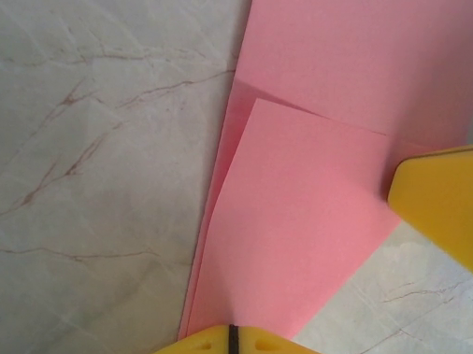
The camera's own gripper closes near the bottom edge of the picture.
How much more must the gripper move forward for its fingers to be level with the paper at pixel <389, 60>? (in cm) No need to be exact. 4 centimeters
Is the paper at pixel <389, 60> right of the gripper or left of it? right
